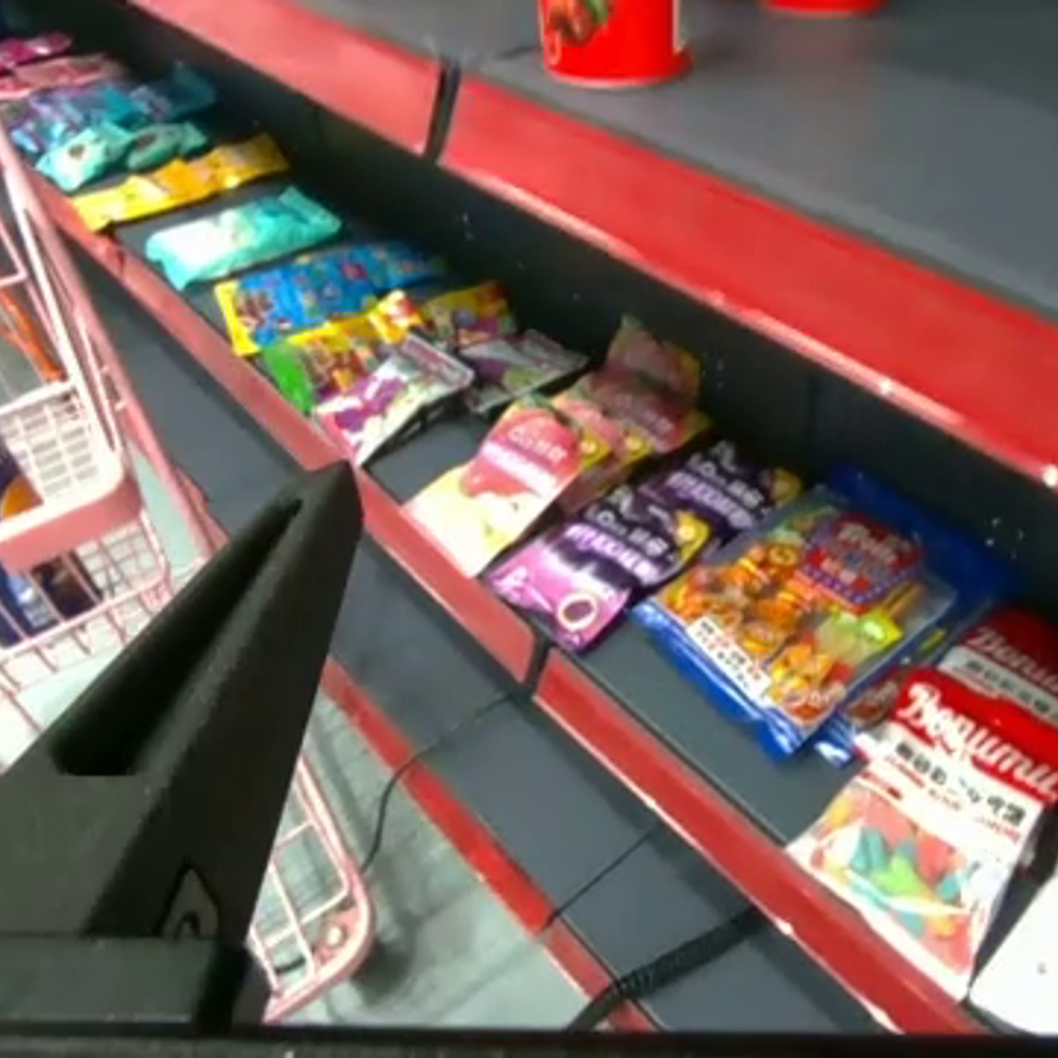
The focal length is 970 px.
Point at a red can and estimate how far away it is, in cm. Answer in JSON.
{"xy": [627, 42], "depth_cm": 39.3}
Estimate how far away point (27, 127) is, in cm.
138.6
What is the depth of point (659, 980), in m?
0.945
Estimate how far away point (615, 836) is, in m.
1.049
